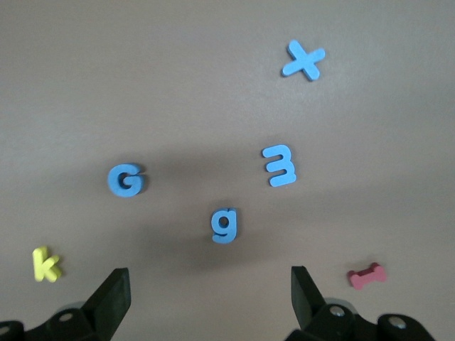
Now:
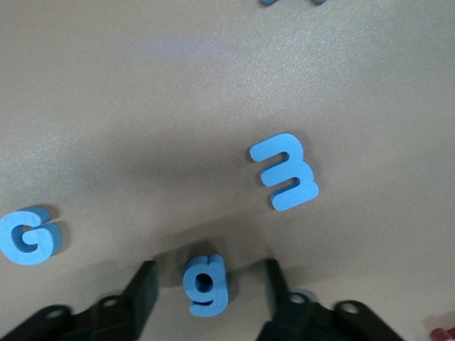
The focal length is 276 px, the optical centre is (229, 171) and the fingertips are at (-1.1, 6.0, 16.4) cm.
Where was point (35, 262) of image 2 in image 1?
[127, 196]
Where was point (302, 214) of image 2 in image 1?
[285, 190]
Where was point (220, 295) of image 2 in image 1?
[231, 231]
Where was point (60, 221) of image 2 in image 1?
[145, 174]
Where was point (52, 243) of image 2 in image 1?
[140, 186]
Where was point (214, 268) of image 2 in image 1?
[231, 214]
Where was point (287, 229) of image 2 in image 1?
[275, 198]
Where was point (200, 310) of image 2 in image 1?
[218, 238]
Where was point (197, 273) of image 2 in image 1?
[220, 216]
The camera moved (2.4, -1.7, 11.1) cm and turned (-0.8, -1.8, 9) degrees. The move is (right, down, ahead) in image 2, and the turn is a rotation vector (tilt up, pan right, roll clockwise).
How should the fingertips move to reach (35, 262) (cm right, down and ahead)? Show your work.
In image 1: (127, 196)
Lens distortion: small
Without the rotation = (127, 196) rotated by (0.8, 1.8, -9) degrees = (142, 207)
Parallax in x = 142 - 35 = 107 px
Pixels from centre = 142 - 229 = -87 px
Depth = (focal length · move right - pixels from centre · move ahead) / parallax = (276 · 2.4 - (-87) · 11.1) / 107 = (662.4 - (-965.7)) / 107 = 1628.1 / 107 = 15.2 cm
Right of the camera = (x - centre x) · depth / focal length = (35 - 229) · 15.2 / 276 = -10.7 cm
Down from the camera = (y - centre y) · depth / focal length = (262 - 171) · 15.2 / 276 = 5.0 cm
From the fingertips = (right, down, depth) - fingertips = (-10.7, 5.0, 15.2) - (-1.1, 6.0, 16.4) = (-9.6, -1.0, -1.2) cm
Between the fingers? no
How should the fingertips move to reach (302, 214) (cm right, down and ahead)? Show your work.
In image 1: (285, 190)
Lens distortion: small
Without the rotation = (285, 190) rotated by (0.8, 1.8, -9) degrees = (296, 177)
Parallax in y = 177 - 214 = -37 px
Pixels from centre = 177 - 171 = 6 px
Depth = (focal length · move down - pixels from centre · move ahead) / parallax = (276 · (-1.7) - 6 · 11.1) / (-37) = (-469.2 - 66.6) / (-37) = -535.8 / (-37) = 14.5 cm
Right of the camera = (x - centre x) · depth / focal length = (302 - 229) · 14.5 / 276 = 3.8 cm
Down from the camera = (y - centre y) · depth / focal length = (214 - 171) · 14.5 / 276 = 2.3 cm
From the fingertips = (right, down, depth) - fingertips = (3.8, 2.3, 14.5) - (-1.1, 6.0, 16.4) = (4.9, -3.7, -1.9) cm
Between the fingers? no
